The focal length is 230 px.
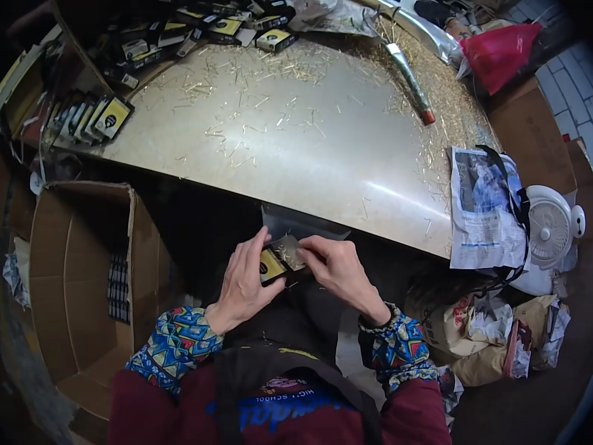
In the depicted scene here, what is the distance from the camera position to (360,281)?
0.953 ft

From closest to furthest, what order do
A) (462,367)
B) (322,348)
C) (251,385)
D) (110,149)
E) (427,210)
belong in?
(251,385)
(110,149)
(427,210)
(322,348)
(462,367)

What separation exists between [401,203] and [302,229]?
18.9cm

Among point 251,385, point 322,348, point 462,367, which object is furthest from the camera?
point 462,367

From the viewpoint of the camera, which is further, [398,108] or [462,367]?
[462,367]

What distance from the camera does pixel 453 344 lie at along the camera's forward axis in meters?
0.640

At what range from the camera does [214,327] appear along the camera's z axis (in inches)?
11.71

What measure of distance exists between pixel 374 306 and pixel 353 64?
1.580ft

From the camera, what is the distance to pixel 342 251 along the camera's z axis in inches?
11.44

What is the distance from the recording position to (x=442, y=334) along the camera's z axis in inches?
26.11

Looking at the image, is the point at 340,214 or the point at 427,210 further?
the point at 427,210

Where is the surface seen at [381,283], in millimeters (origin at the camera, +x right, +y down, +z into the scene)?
(510, 359, 1256)

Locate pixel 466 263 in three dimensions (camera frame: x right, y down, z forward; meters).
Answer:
(0.360, 0.083, 0.379)

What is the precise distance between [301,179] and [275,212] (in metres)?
0.068

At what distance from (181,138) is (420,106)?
19.08 inches

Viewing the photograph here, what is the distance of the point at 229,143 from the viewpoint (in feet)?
1.102

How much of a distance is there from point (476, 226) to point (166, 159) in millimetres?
618

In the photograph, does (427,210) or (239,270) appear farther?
(427,210)

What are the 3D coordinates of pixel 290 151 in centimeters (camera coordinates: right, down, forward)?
(-0.9, -11.4, 35.4)

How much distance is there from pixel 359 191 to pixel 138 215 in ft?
1.336

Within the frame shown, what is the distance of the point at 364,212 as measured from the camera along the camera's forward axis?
36.6 cm

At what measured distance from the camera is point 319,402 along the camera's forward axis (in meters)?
0.211

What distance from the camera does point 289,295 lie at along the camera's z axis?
0.542 m
